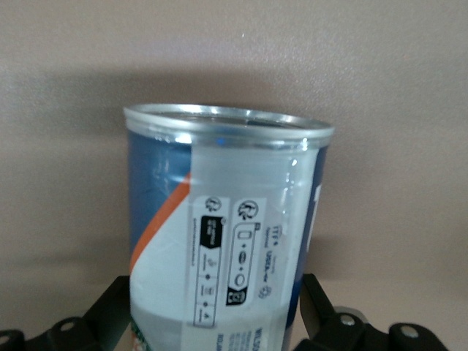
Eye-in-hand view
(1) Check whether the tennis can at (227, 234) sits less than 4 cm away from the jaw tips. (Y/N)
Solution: N.
